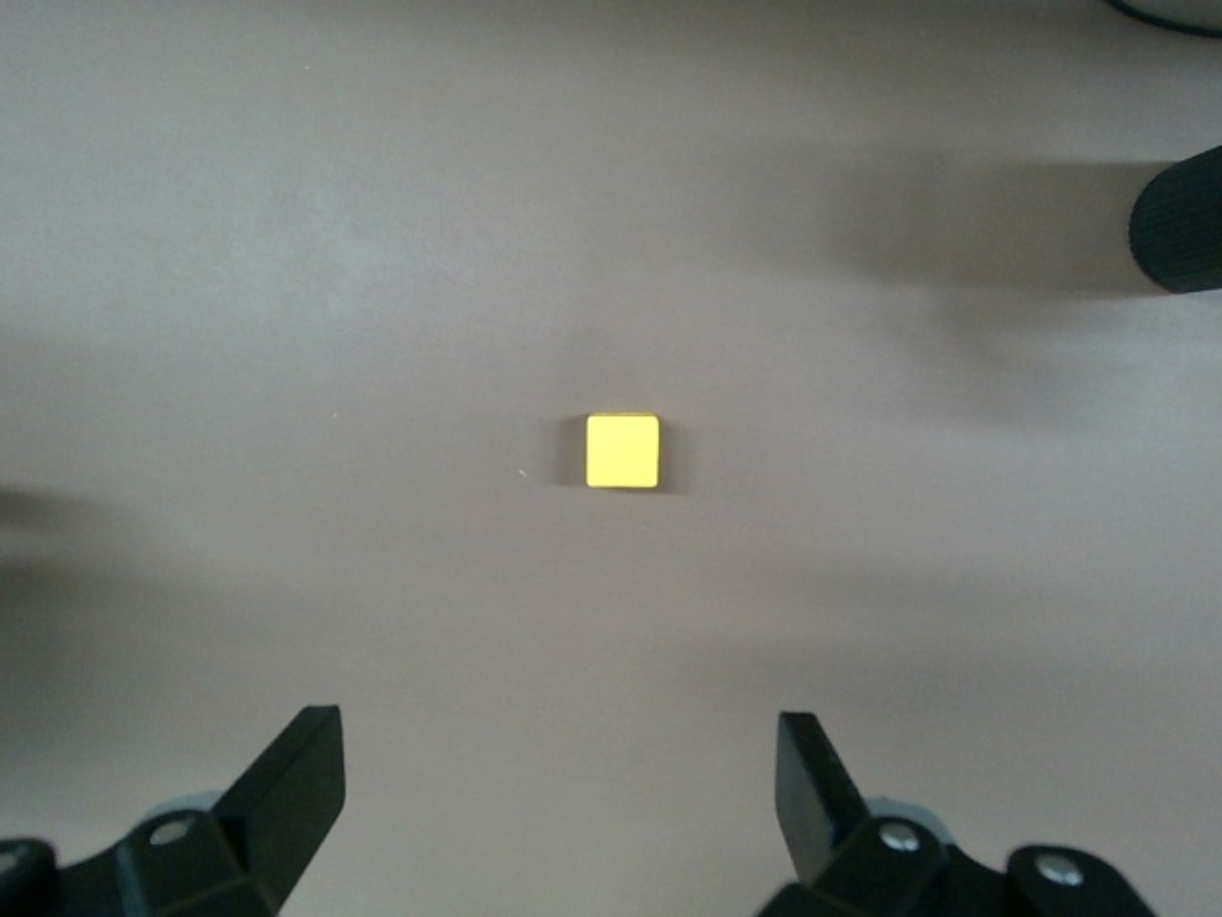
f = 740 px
**Question:** What's the cube's width, in centimetres?
**Answer:** 5

**Question:** Depth estimate for the cube, please. Use centimetres.
**Answer:** 52

